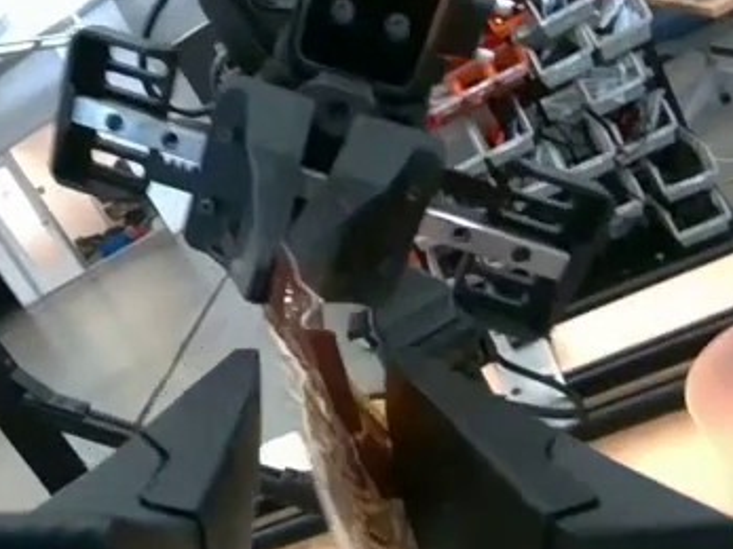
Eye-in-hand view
[request] how far away is pixel <480, 131> from the camera in this shot
(in metres)
[reply] 2.150
[request] how far away is pixel <579, 256> from the camera in this shot
(in metres)
[reply] 0.235
[request] how far away is pixel <315, 142> from the camera in this shot
(in metres)
[reply] 0.216
[request] how far away is pixel <539, 303> from the camera in this shot
(in metres)
[reply] 0.248
[request] how far away is pixel <524, 191> from the camera in this shot
(in metres)
[reply] 0.237
[request] how far away is pixel <13, 425> from the camera in this shot
(in metres)
[reply] 0.578
